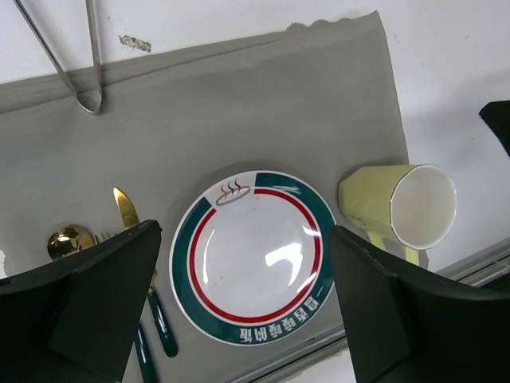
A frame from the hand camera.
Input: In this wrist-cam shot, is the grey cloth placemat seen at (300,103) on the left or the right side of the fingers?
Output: Looks like right.
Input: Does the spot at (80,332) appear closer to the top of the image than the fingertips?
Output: No.
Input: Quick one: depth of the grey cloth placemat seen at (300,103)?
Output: Approximately 364 mm.
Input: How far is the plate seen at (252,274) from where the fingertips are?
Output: approx 230 mm
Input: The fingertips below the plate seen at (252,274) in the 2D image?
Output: No.
